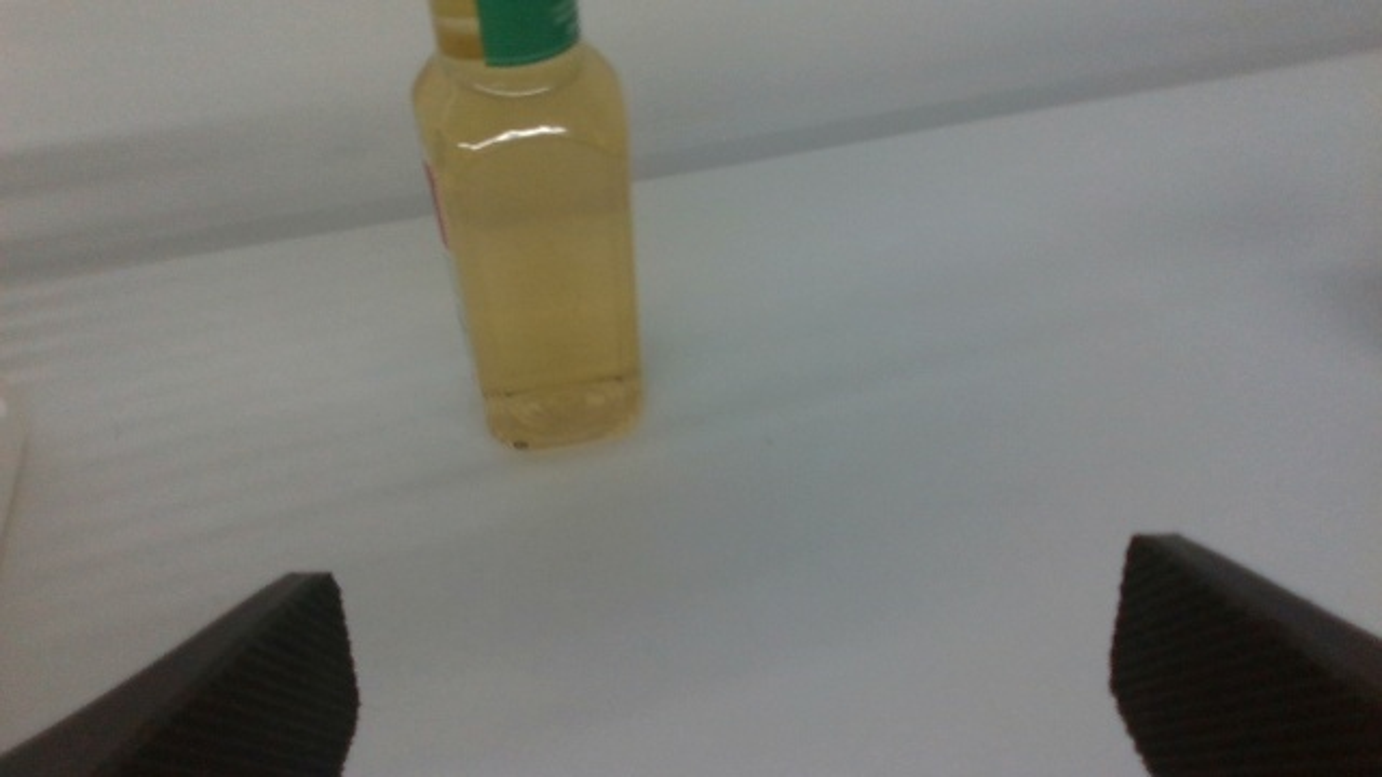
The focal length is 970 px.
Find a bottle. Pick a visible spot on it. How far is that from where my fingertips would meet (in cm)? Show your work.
Where the fingertips would meet: at (732, 628), depth ≈ 11.9 cm
Bottle: at (515, 87), depth ≈ 27.7 cm
Forward = object depth − fingertip depth = 27.7 − 11.9 = 15.8 cm
Right of the fingertips ≈ -5.7 cm
Down from the fingertips ≈ -11.5 cm
Total distance = √(forward² + right² + down²) = √(15.8² + (-5.7)² + (-11.5)²) = 20.4 cm
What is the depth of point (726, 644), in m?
0.314
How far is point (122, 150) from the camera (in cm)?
45.1
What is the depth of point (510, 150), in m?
0.282
